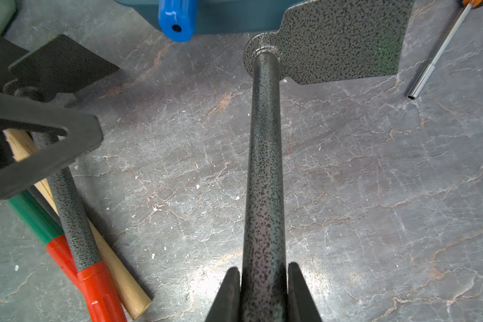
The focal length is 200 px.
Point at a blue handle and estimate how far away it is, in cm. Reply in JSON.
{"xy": [175, 15], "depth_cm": 14.4}
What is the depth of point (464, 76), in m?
0.208
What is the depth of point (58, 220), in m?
0.279
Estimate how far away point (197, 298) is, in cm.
24.1
